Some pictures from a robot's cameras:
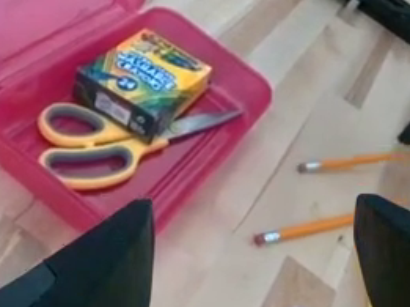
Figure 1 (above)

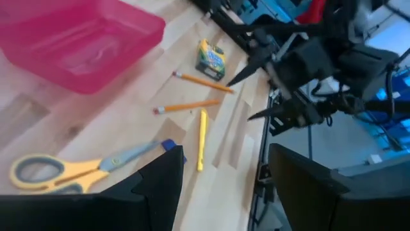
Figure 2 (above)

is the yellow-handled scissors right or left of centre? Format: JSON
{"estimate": "left"}
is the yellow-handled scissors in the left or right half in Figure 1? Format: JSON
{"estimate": "left"}
